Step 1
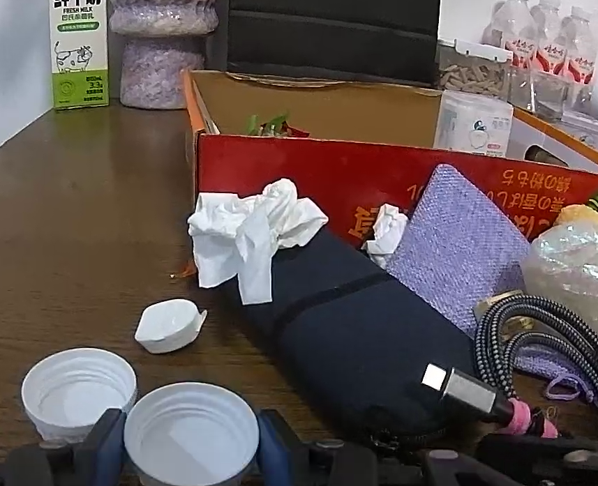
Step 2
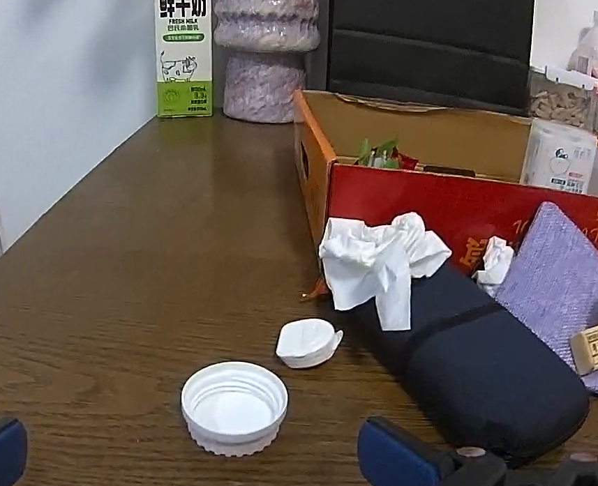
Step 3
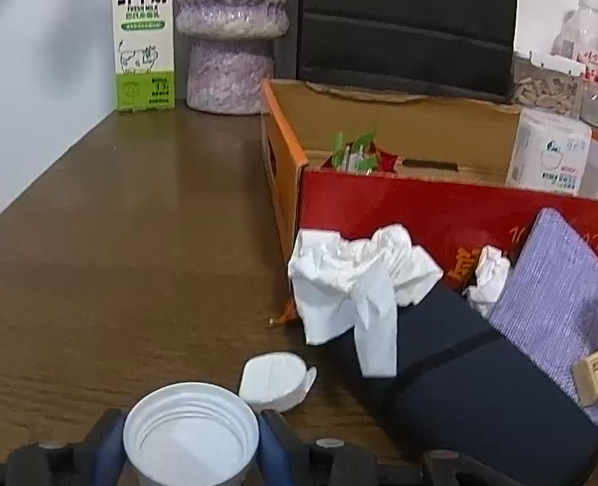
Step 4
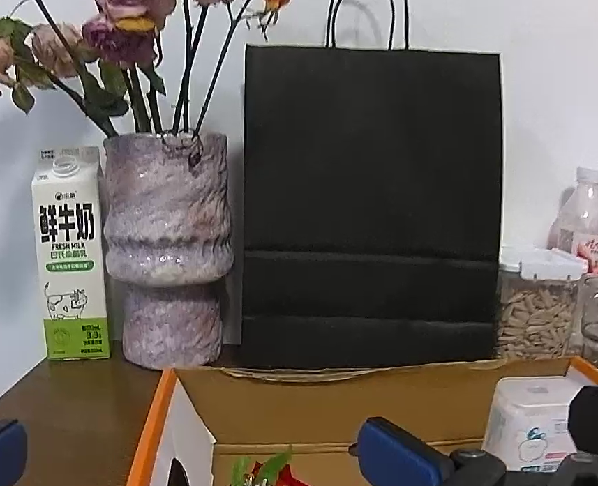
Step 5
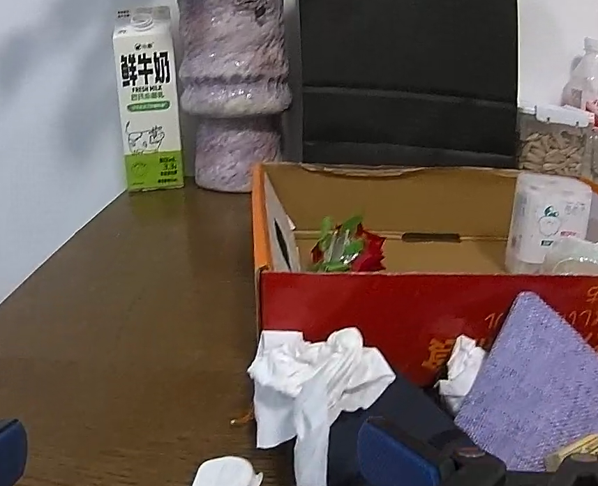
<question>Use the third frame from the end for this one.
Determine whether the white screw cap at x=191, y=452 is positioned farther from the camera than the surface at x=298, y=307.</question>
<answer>no</answer>
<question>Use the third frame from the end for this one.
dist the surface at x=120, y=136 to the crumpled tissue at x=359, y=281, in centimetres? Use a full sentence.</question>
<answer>As the crow flies, the surface at x=120, y=136 to the crumpled tissue at x=359, y=281 is 39.9 cm.</answer>
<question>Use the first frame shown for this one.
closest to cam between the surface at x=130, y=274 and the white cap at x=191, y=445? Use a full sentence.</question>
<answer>Of the surface at x=130, y=274 and the white cap at x=191, y=445, the shallower in depth is the white cap at x=191, y=445.</answer>
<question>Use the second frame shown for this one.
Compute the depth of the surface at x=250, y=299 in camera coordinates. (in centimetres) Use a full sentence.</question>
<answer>The surface at x=250, y=299 sits 29.3 cm from the camera.</answer>
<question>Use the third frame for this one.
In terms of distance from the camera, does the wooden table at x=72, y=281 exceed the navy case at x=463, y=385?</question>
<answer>yes</answer>
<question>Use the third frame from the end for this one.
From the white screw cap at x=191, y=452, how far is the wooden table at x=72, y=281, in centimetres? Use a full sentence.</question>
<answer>The white screw cap at x=191, y=452 and the wooden table at x=72, y=281 are 17.9 cm apart.</answer>
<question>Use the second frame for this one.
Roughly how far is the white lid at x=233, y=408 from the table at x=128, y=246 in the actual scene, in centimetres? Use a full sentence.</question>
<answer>The distance from the white lid at x=233, y=408 to the table at x=128, y=246 is 18.2 cm.</answer>
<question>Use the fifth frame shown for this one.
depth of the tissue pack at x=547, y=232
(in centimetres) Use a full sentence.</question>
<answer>The photo places the tissue pack at x=547, y=232 at a depth of 39.0 cm.</answer>
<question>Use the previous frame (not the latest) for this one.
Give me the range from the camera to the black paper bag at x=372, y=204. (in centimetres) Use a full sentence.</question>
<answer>The depth of the black paper bag at x=372, y=204 is 50.0 cm.</answer>
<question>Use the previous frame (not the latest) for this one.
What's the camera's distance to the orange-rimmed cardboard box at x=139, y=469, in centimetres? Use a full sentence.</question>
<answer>The orange-rimmed cardboard box at x=139, y=469 appears at a camera distance of 22.6 cm.</answer>
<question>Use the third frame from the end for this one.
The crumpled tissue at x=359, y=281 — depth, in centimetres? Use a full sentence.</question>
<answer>The camera sees the crumpled tissue at x=359, y=281 at a depth of 20.2 cm.</answer>
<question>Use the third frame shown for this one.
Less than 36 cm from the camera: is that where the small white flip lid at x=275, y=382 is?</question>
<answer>yes</answer>
